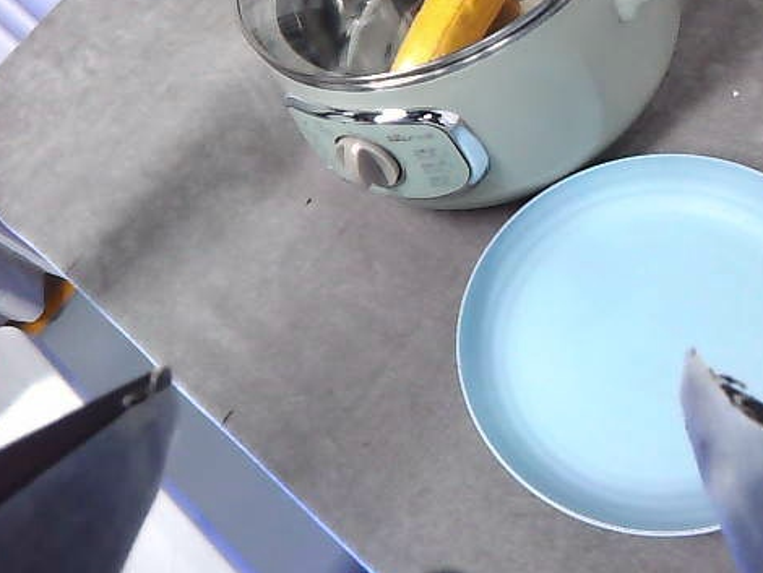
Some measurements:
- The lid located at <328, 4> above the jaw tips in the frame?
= yes
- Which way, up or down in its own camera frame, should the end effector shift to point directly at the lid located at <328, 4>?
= up
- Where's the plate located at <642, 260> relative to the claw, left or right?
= right
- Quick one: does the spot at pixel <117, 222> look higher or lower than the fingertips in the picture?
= higher
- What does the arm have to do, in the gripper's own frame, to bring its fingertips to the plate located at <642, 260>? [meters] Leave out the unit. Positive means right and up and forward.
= 0.114, -0.081, 0.258
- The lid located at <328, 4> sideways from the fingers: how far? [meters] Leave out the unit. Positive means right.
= -0.070
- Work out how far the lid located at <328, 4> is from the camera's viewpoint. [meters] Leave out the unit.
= 0.483
